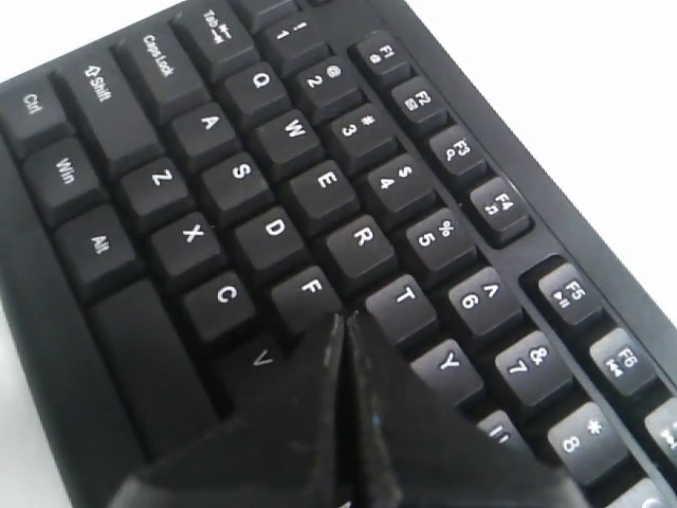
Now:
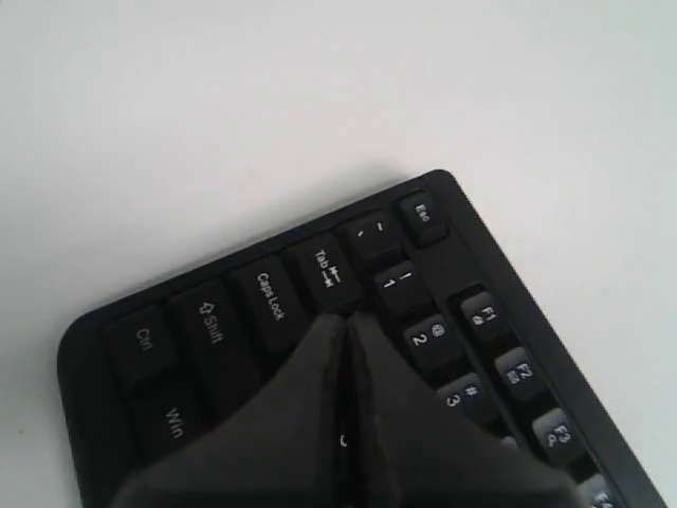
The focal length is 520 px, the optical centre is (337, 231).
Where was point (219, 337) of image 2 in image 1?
[107, 95]
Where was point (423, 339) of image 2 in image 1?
[318, 79]
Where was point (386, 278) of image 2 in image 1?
[278, 30]
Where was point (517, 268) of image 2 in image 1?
[433, 36]
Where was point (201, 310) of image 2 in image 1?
[87, 73]
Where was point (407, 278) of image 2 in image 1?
[304, 29]
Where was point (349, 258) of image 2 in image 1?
[240, 16]
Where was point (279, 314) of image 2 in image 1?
[168, 71]
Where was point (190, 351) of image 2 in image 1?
[79, 111]
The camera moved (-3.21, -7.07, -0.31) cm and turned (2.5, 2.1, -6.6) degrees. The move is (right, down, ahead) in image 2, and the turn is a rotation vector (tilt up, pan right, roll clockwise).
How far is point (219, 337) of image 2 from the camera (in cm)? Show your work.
Match in image 1: (107, 95)
Lens distortion: small
Without the rotation = (107, 95) rotated by (-2.5, -2.1, 6.6) degrees = (103, 90)
Parallax in y = 90 − 337 = -247 px
Pixels from centre = 90 − 231 = -141 px
Depth = (focal length × move down − pixels from centre × move ahead) ÷ parallax = (520 × (-7.07) − (-141) × (-0.31)) ÷ (-247) = (-3676.4 − 43.71) ÷ (-247) = -3720.11 ÷ (-247) = 15.1 cm
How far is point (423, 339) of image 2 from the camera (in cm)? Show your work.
Match in image 1: (318, 79)
Lens distortion: small
Without the rotation = (318, 79) rotated by (-2.5, -2.1, 6.6) degrees = (315, 101)
Parallax in y = 101 − 339 = -238 px
Pixels from centre = 101 − 231 = -130 px
Depth = (focal length × move down − pixels from centre × move ahead) ÷ parallax = (520 × (-7.07) − (-130) × (-0.31)) ÷ (-238) = (-3676.4 − 40.3) ÷ (-238) = -3716.7 ÷ (-238) = 15.6 cm
